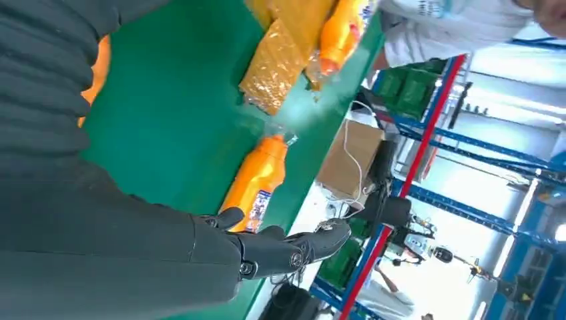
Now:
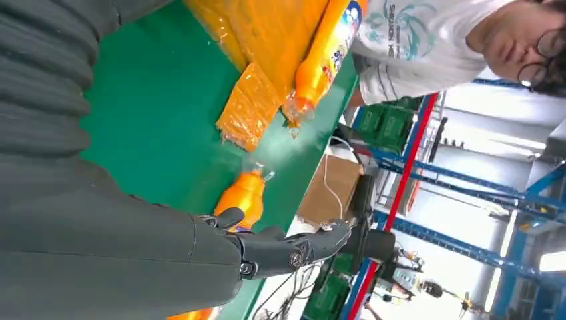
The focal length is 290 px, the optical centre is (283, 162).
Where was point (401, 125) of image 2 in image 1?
[423, 89]
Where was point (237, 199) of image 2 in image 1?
[260, 164]
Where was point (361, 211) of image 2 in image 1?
[380, 177]
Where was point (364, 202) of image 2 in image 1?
[384, 169]
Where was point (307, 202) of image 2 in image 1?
[327, 167]
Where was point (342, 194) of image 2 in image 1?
[362, 160]
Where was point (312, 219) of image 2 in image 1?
[331, 184]
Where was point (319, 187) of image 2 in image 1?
[339, 152]
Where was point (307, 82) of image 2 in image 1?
[333, 41]
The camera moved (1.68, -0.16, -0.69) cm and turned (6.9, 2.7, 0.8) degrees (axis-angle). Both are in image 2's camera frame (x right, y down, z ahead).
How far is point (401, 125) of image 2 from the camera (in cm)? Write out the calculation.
Match in image 1: (423, 89)
Lens distortion: small
Without the rotation = (423, 89) rotated by (-6.9, -2.7, -0.8) degrees = (403, 125)
Shift in x = 403 - 401 = 2 px, too small to triangulate
Depth by eye ≈ 269.0 cm
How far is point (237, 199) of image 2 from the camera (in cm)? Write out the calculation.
Match in image 1: (260, 164)
Lens distortion: small
Without the rotation = (260, 164) rotated by (-6.9, -2.7, -0.8) degrees = (246, 200)
Shift in x = 246 - 237 = 9 px, too small to triangulate
Depth by eye ≈ 47.6 cm
